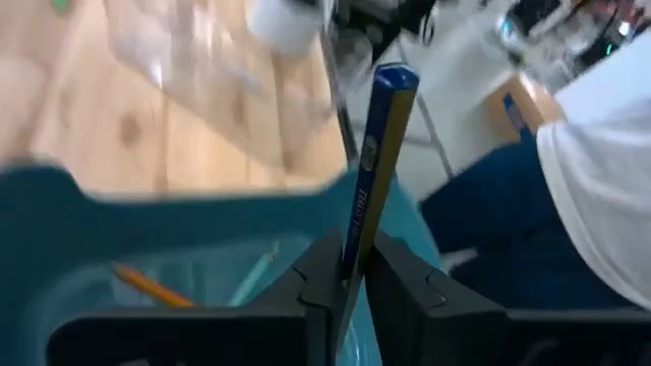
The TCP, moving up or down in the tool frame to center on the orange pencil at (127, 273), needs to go 92 millimetres down.
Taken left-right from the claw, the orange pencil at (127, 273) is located 163 millimetres to the left.
